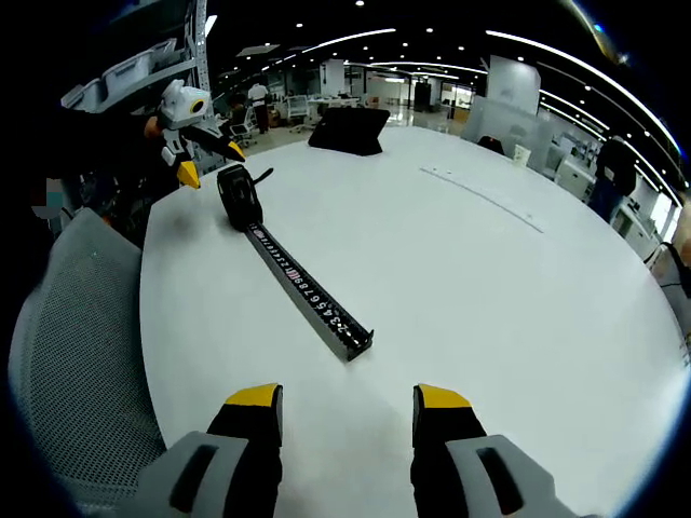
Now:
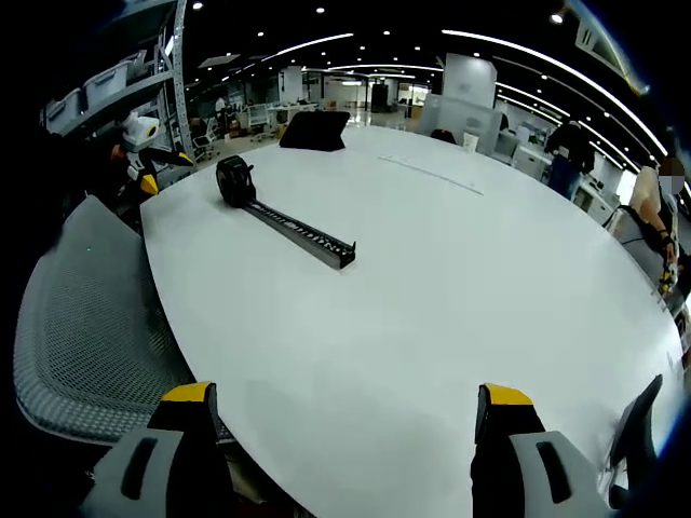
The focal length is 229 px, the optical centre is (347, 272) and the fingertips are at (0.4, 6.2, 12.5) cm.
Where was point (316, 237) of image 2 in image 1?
[323, 305]
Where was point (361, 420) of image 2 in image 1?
out of view
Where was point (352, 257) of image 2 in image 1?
[366, 345]
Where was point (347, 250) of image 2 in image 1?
[360, 337]
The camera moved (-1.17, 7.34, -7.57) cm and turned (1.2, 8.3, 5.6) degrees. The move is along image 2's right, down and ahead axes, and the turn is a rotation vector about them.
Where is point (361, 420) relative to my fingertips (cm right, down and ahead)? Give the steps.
Same point in image 1: out of view, so can't triangulate
Estimated depth ≈ 14.1 cm
Right of the camera ≈ 1.0 cm
Down from the camera ≈ 10.7 cm
From the fingertips = (right, down, depth) − fingertips = (1.0, 10.7, 14.1) − (0.4, 6.2, 12.5) = (0.6, 4.5, 1.6) cm
Would closing now pinch that exact spot? no
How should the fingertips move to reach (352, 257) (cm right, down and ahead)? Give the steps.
Same point in image 1: (366, 345)
Lens distortion: small
With the camera's turn undone = (366, 345) rotated by (-1.2, -8.3, -5.6) degrees = (340, 349)
Disparity in y = 349 − 257 = 92 px
Pixels from centre = 349 − 272 = 77 px
Depth = (focal length × move down − pixels from centre × move ahead) ÷ disparity = (229 × 7.34 − 77 × (-7.57)) ÷ 92 = (1680.86 − (-582.89)) ÷ 92 = 2263.75 ÷ 92 = 24.6 cm
Right of the camera = (x − centre x) × depth ÷ focal length = (352 − 347) × 24.6 ÷ 229 = 0.5 cm
Down from the camera = (y − centre y) × depth ÷ focal length = (257 − 272) × 24.6 ÷ 229 = -1.6 cm
From the fingertips = (right, down, depth) − fingertips = (0.5, -1.6, 24.6) − (0.4, 6.2, 12.5) = (0.1, -7.8, 12.1) cm
Would closing now pinch that exact spot? no
